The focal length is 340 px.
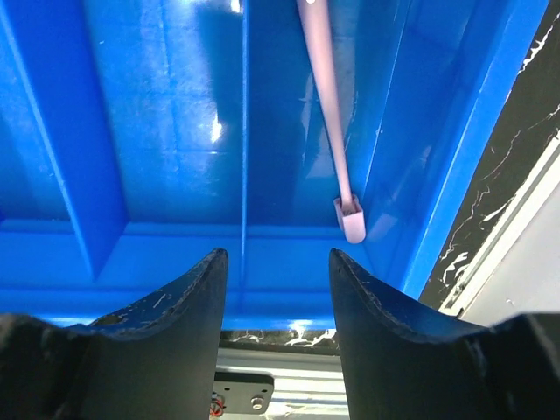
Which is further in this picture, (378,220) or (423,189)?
(378,220)

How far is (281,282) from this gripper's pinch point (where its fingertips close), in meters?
0.06

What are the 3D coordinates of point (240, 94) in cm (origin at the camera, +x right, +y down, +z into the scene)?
(-2.4, -6.7, 19.1)

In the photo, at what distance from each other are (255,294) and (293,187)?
0.08 metres

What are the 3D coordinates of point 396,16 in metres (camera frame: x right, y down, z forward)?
(0.058, -0.101, 0.173)

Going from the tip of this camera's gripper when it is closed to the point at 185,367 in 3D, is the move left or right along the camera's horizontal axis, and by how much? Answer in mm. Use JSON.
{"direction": "left", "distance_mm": 22}

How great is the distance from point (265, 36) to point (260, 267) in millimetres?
130

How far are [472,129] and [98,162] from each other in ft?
0.60

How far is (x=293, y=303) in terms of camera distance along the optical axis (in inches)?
7.52

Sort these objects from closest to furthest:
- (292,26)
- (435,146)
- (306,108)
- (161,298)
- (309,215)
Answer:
(161,298)
(435,146)
(292,26)
(306,108)
(309,215)

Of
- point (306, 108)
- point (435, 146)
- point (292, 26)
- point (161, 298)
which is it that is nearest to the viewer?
point (161, 298)

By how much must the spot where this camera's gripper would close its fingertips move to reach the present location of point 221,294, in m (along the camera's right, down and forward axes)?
(-0.021, 0.011, -0.020)

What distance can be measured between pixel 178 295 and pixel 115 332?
31mm

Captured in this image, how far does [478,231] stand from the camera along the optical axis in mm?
266

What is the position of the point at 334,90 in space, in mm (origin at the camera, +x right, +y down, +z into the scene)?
(28, -68, 188)

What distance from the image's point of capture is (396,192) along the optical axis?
0.620 ft

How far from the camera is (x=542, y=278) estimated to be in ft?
0.99

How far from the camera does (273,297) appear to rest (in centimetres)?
19.3

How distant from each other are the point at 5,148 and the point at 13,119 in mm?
21

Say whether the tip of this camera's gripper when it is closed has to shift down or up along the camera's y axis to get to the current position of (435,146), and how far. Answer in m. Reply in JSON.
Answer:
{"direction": "up", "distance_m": 0.049}

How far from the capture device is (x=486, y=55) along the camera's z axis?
0.12 metres

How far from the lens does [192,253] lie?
0.721 feet

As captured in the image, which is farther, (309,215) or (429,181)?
(309,215)

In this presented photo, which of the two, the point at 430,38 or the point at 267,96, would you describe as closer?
the point at 430,38

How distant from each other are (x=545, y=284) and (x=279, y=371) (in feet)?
0.88

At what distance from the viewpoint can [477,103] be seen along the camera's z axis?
0.13m

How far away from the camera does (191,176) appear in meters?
0.22
